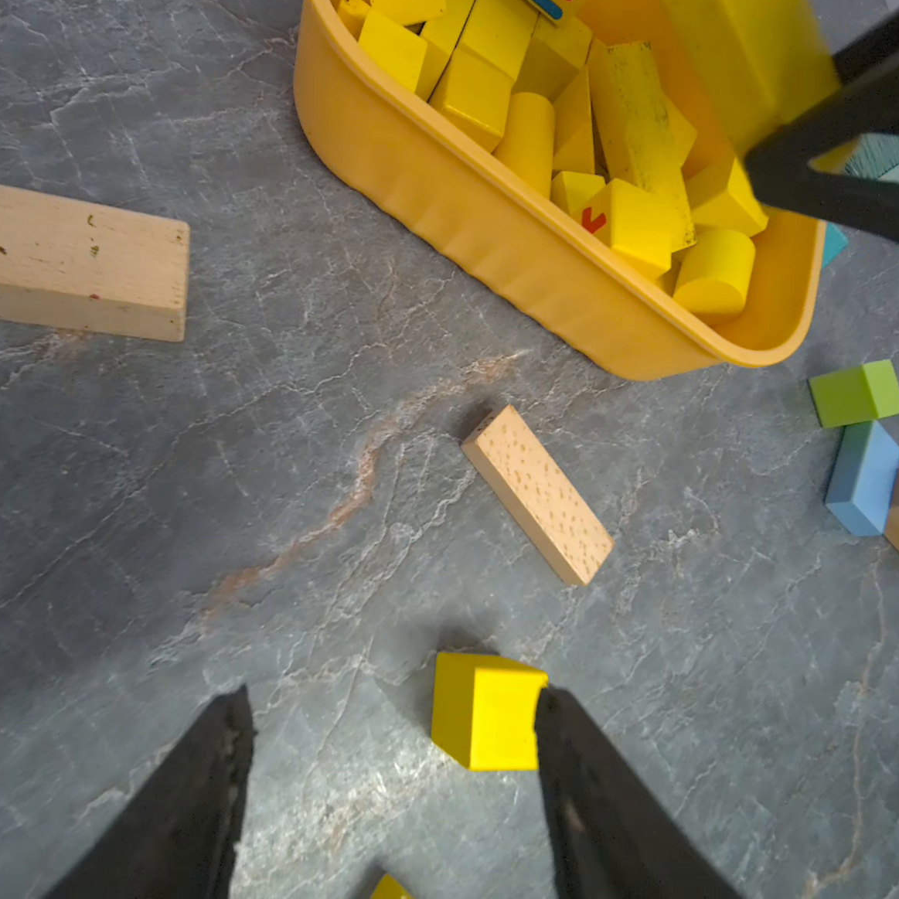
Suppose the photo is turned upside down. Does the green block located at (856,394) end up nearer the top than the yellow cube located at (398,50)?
yes

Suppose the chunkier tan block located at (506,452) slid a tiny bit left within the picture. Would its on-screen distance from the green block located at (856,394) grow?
yes

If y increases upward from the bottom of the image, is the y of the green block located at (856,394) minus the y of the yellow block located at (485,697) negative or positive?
positive

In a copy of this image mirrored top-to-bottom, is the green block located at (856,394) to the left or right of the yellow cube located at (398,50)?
right

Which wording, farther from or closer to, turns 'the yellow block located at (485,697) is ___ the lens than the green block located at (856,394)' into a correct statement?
closer to

